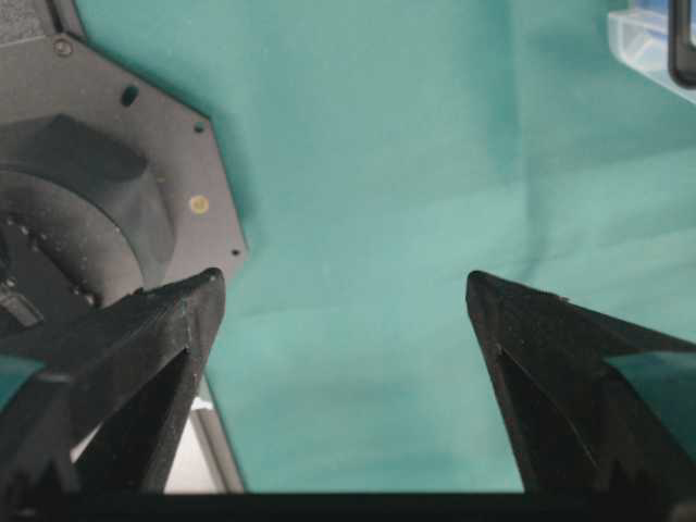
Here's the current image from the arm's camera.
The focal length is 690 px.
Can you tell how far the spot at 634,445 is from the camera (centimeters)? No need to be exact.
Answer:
9cm or so.
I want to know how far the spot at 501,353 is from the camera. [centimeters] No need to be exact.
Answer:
Its depth is about 14cm.
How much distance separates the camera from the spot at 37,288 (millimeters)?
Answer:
I'd say 345mm.
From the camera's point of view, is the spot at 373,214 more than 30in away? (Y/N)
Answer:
N
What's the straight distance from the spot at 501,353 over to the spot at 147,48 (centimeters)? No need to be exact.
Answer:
Close to 30cm.
